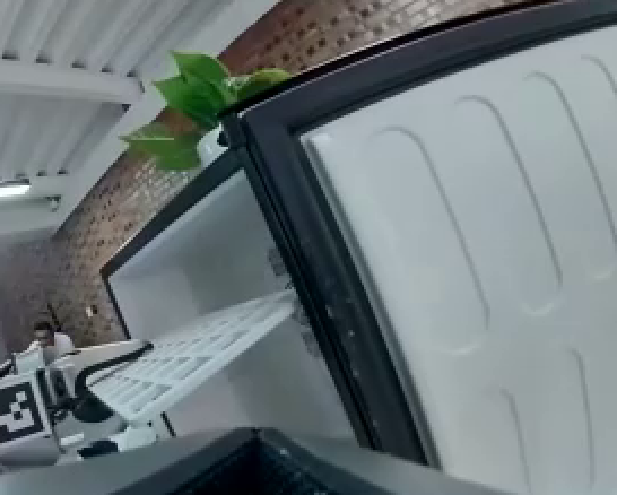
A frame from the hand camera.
**Question:** How far is the point at column 98, row 365 from me, looking through this camera? Give it in cm. Just the number.
**Answer:** 29.4

**Question:** How far from the camera would you say the fridge door at pixel column 561, row 279 is? Give it in cm. Just the number.
**Answer:** 19.0

**Question:** So how far away from us is the point at column 376, row 294 in this picture? Give it in cm. Just the number.
**Answer:** 20.2

**Question:** how far apart the point at column 548, row 310 and the fridge door at pixel column 561, row 279
Give it in cm. Just the number.
**Answer:** 2.1

**Question:** The point at column 256, row 168 is how far from the camera? Give it in cm. Just the number.
**Answer:** 20.4

**Question:** What is the direct line distance between the point at column 231, row 120 and the point at column 414, row 439? Give it in cm. Just the number.
**Answer:** 23.5

**Question:** Quick sanity check: the point at column 231, row 120 more than 10 centimeters out from the camera?
**Answer:** Yes

**Question:** For this image, determine the depth of the point at column 371, row 233. Give it in cm. Just the number.
**Answer:** 20.1

